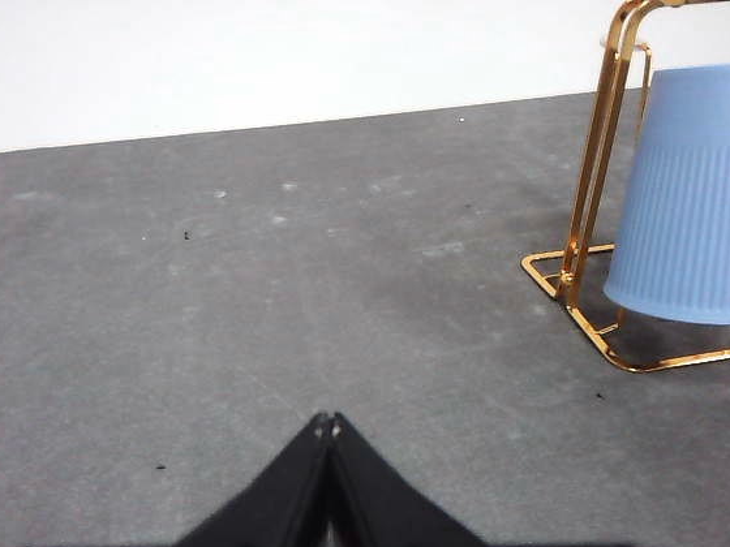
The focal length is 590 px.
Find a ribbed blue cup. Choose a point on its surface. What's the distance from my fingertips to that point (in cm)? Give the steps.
Where the fingertips would meet: at (327, 432), depth ≈ 13.3 cm
Ribbed blue cup: at (673, 263), depth ≈ 26.6 cm
Ahead = object depth − fingertip depth = 26.6 − 13.3 = 13.3 cm
Right of the fingertips ≈ 15.4 cm
Down from the fingertips ≈ -4.9 cm
Straight-line distance = √(ahead² + right² + down²) = √(13.3² + 15.4² + (-4.9)²) = 20.9 cm
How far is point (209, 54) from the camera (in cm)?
65.0
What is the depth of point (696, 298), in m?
0.26
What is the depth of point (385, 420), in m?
0.29
